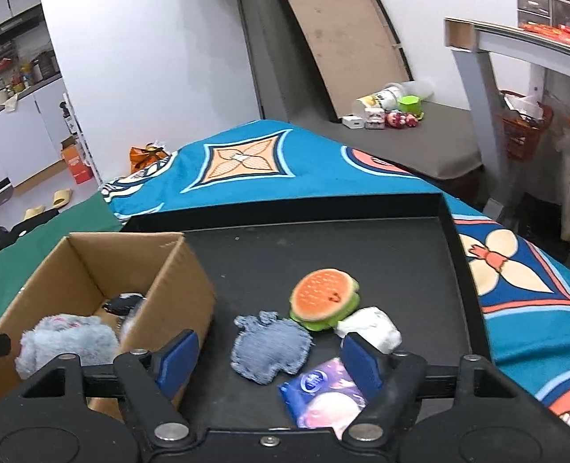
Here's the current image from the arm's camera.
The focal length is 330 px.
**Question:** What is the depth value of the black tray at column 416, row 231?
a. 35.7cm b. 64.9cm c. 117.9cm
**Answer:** a

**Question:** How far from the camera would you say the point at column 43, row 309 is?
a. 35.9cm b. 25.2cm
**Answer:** b

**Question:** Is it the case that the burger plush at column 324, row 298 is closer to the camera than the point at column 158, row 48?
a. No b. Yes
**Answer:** b

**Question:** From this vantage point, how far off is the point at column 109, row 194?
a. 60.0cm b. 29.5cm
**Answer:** a

